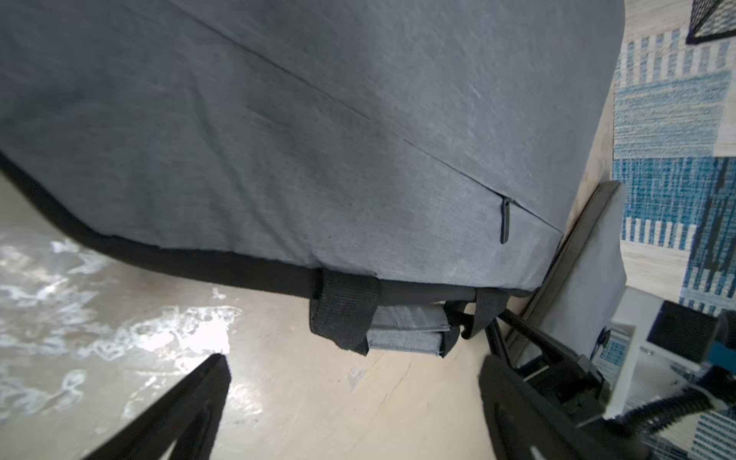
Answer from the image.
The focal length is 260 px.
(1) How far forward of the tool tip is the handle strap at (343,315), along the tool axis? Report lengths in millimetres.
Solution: 33 millimetres in the pointing direction.
